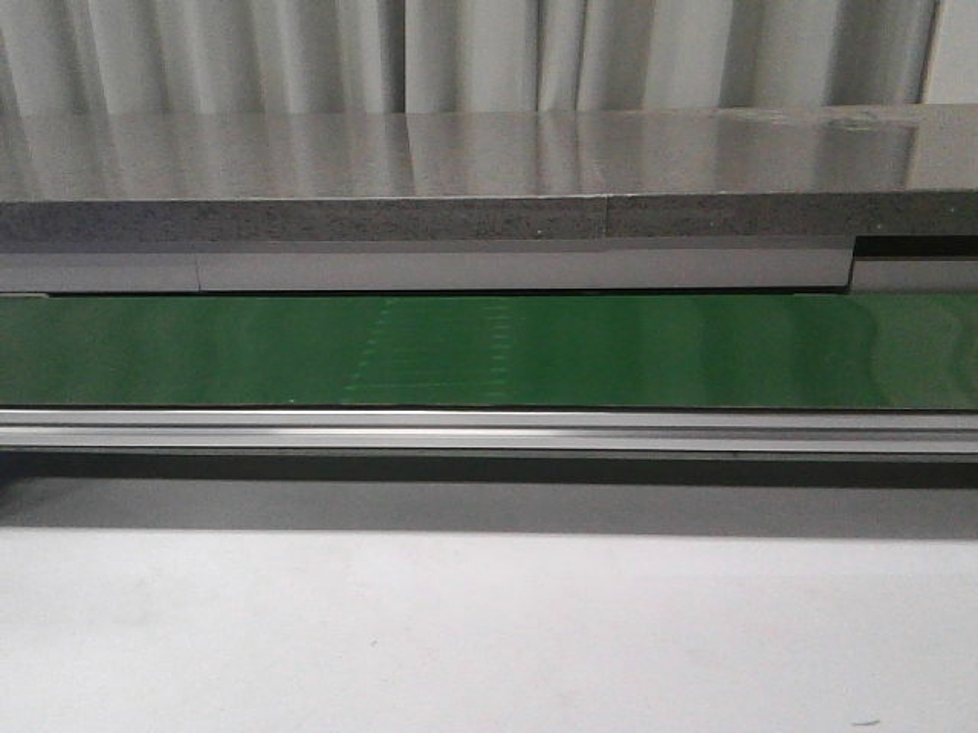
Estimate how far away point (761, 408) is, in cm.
35.2
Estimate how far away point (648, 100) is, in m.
1.249
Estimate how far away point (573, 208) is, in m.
0.644
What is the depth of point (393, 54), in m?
1.230
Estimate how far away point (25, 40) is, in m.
1.237
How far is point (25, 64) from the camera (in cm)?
124.5
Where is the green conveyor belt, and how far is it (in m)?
(781, 351), 0.404 m
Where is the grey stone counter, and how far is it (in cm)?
(911, 171), 120.3 cm
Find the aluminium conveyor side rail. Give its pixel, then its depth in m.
(385, 431), 0.367 m
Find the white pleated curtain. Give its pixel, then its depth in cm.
(58, 57), 127.0 cm
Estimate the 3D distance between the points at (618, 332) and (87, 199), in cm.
50.2
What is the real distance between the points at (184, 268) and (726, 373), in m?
0.523
